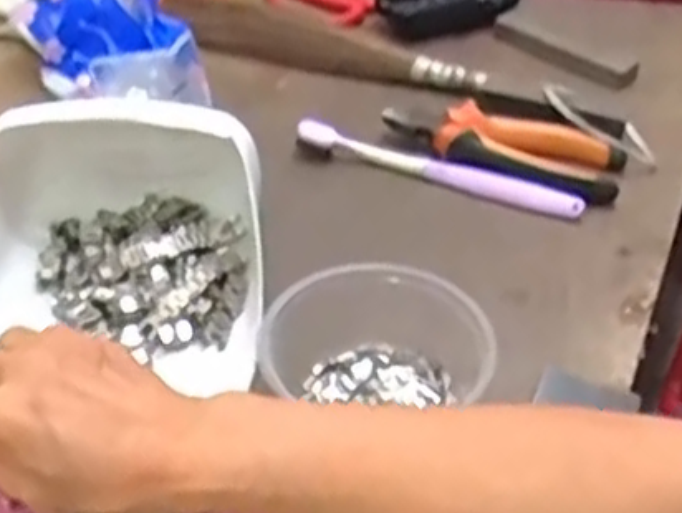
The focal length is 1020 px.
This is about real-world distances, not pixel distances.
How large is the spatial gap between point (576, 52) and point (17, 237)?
42.2 cm

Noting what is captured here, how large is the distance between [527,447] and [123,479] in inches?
6.07

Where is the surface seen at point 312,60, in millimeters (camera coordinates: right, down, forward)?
(-21, -141, 741)

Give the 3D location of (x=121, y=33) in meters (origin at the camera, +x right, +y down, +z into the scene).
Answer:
(-0.141, -0.143, 0.656)

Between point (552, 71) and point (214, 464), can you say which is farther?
point (552, 71)

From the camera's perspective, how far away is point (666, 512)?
322 millimetres

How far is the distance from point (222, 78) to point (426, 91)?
5.68 inches

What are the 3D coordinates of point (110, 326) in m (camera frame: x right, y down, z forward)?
(-0.119, 0.036, 0.523)

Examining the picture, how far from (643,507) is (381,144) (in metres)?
0.387

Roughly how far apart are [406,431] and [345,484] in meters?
0.030

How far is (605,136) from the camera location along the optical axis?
650 mm

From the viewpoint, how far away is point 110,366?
42.2 cm

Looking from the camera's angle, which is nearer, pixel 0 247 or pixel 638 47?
pixel 0 247

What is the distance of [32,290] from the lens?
546 millimetres

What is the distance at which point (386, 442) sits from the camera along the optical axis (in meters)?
0.368

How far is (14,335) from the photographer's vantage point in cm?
44.6

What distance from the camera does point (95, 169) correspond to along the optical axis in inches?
23.00

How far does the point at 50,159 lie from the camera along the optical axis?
574mm

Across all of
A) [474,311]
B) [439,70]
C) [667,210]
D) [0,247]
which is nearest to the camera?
[474,311]

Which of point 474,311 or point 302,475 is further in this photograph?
point 474,311

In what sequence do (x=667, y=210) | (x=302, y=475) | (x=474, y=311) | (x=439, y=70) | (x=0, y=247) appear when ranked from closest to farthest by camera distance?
(x=302, y=475), (x=474, y=311), (x=0, y=247), (x=667, y=210), (x=439, y=70)

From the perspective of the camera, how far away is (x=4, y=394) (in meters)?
0.397

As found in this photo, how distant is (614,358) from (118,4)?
375 millimetres
